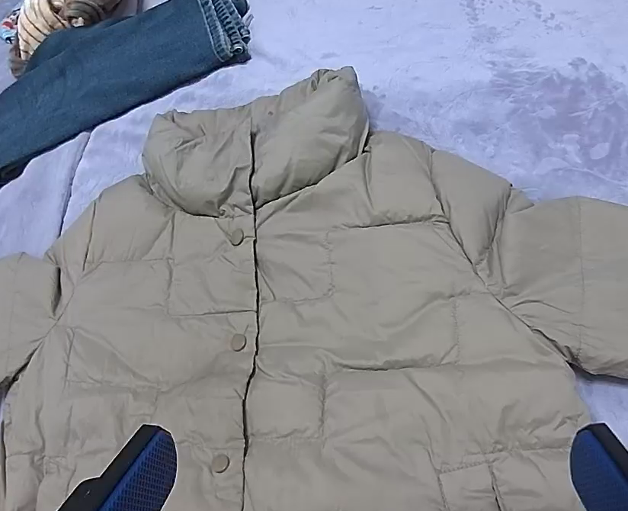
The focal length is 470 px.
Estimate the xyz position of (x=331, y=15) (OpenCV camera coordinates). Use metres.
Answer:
(0.018, -0.362, 0.645)

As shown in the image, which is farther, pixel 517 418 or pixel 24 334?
pixel 24 334

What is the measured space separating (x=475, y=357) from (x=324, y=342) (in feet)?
0.395

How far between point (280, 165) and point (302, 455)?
255mm

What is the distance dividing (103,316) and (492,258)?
1.200ft

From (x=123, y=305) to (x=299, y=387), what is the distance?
200mm

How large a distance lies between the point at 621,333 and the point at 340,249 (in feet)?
0.821

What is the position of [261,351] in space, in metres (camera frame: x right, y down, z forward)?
(-0.044, 0.078, 0.380)

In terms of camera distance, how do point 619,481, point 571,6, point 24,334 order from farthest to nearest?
point 571,6 > point 24,334 > point 619,481

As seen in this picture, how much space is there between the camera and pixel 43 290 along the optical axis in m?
0.452

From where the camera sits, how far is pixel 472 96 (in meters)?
0.495

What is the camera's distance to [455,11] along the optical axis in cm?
61.1

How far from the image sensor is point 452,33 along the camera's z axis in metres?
0.582

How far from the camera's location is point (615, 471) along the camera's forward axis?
0.241 feet

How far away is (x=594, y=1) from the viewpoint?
1.852 ft

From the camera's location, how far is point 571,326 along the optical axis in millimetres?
327

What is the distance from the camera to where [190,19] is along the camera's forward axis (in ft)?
2.113

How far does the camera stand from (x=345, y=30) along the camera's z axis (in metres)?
0.619

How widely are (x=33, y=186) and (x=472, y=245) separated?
57.1cm

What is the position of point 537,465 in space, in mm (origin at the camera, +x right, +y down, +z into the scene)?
(155, 147, 280)

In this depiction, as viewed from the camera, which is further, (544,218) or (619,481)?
(544,218)

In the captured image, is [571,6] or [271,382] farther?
[571,6]

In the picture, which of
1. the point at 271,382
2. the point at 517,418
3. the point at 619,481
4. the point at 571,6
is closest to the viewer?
the point at 619,481
